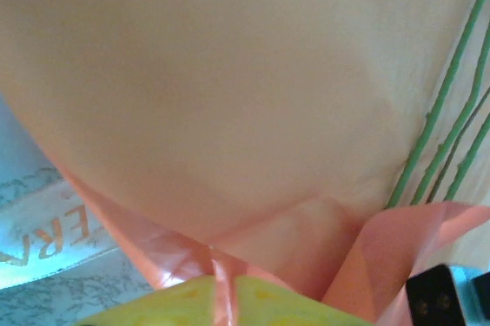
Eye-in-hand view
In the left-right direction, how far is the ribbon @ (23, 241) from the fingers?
4.9 cm left

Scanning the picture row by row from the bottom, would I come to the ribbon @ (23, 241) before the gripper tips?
no

